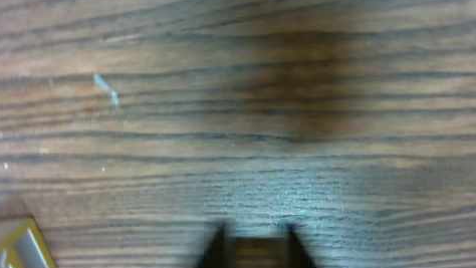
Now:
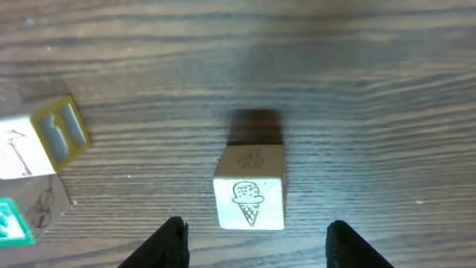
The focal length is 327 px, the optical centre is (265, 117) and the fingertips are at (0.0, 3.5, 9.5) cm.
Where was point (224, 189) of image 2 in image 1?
out of view
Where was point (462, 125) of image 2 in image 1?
out of view
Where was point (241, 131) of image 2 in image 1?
[239, 262]
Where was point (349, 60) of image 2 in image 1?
[368, 187]
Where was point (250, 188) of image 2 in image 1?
out of view
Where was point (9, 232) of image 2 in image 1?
out of view
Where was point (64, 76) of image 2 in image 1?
[24, 196]
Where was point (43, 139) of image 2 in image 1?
out of view
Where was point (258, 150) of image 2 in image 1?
out of view
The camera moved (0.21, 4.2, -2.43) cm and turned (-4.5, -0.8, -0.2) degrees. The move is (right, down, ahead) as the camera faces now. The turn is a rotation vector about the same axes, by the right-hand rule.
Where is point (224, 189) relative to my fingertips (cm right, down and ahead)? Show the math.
In image 1: out of view, so can't triangulate
Depth ≈ 13.7 cm
Right of the camera = (x - centre x) · depth / focal length = (224 - 265) · 13.7 / 327 = -1.7 cm
Down from the camera = (y - centre y) · depth / focal length = (189 - 117) · 13.7 / 327 = 3.0 cm
From the fingertips = (right, down, depth) - fingertips = (-1.7, 3.0, 13.7) - (0.0, 3.5, 9.5) = (-1.7, -0.5, 4.2) cm
Would the fingertips close on that exact spot? no
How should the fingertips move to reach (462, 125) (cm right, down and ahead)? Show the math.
In image 1: out of view, so can't triangulate
Depth ≈ 15.2 cm
Right of the camera = (x - centre x) · depth / focal length = (462 - 265) · 15.2 / 327 = 9.2 cm
Down from the camera = (y - centre y) · depth / focal length = (125 - 117) · 15.2 / 327 = 0.4 cm
From the fingertips = (right, down, depth) - fingertips = (9.2, 0.4, 15.2) - (0.0, 3.5, 9.5) = (9.2, -3.1, 5.7) cm
Would the fingertips close on that exact spot? no
